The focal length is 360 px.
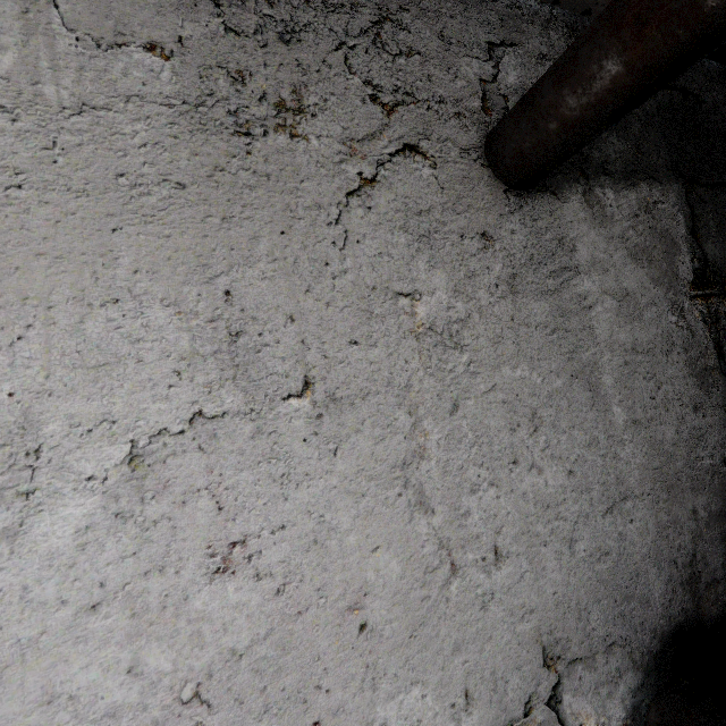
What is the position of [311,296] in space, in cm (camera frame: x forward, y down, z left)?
(226, -41, 32)

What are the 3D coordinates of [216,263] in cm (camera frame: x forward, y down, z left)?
(208, -57, 84)

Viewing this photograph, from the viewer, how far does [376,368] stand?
2.35 meters

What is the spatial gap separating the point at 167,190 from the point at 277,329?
983 millimetres

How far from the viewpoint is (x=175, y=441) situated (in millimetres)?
1879

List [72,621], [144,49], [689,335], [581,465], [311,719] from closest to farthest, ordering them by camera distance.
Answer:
1. [72,621]
2. [311,719]
3. [144,49]
4. [581,465]
5. [689,335]

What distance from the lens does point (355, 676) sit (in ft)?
6.66

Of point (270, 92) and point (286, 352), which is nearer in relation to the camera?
point (286, 352)

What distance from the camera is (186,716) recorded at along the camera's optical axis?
1.73 metres

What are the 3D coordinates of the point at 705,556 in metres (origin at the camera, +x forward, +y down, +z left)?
(3.25, 1.73, -3.06)

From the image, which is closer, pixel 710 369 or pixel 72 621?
pixel 72 621

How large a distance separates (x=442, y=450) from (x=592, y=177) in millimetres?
3048

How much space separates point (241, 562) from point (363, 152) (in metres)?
2.69

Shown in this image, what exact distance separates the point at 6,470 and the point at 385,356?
1.97 meters

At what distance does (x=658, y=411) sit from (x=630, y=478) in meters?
0.74

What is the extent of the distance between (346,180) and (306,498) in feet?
6.77

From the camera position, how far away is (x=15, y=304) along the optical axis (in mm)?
1722

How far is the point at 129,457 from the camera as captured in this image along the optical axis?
1798 millimetres

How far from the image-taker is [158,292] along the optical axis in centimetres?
195

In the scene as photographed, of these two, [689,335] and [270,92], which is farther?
[689,335]

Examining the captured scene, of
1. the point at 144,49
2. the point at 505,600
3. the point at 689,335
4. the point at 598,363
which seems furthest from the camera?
the point at 689,335

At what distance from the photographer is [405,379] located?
2.42 m

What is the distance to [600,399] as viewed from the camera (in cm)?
305
